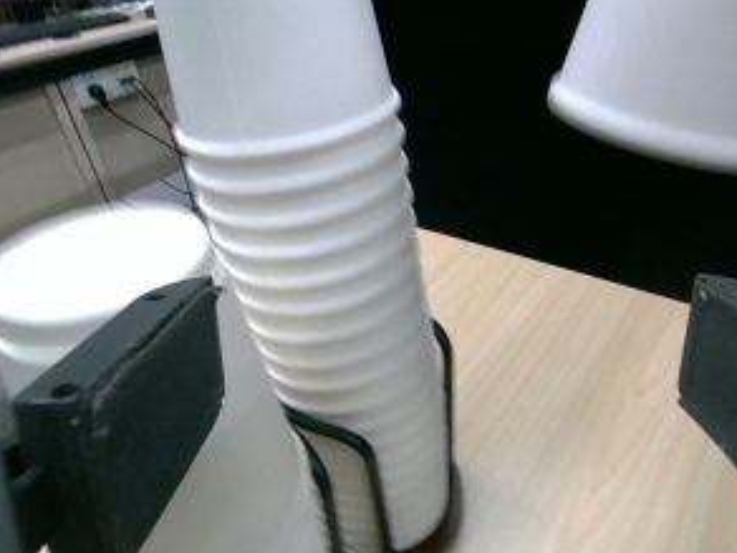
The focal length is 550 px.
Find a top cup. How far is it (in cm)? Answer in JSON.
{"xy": [268, 31], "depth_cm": 17.5}
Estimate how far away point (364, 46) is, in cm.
19.2
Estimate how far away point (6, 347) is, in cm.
13.3
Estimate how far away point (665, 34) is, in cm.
14.1
